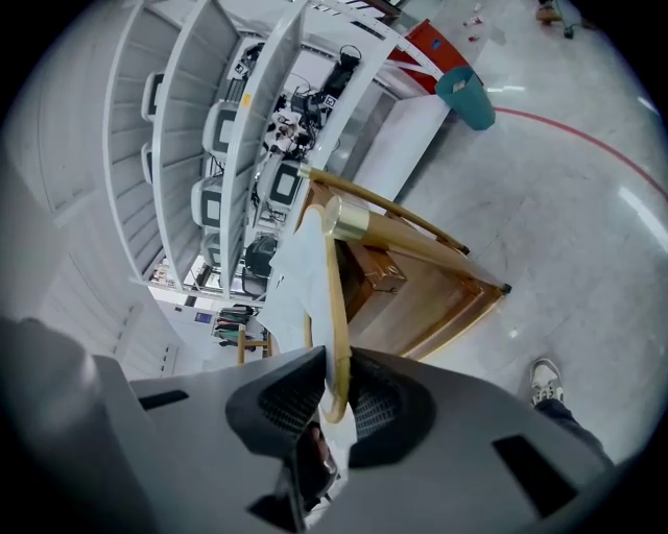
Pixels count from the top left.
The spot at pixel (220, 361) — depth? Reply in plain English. Approximately 2955 mm.
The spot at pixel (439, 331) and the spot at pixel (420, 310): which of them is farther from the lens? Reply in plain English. The spot at pixel (420, 310) is further away.
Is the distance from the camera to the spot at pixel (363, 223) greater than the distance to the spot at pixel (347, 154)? No
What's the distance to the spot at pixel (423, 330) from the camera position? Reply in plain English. About 279 mm.
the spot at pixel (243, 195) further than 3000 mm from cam No
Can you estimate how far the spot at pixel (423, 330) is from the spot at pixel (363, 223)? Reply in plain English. approx 294 mm
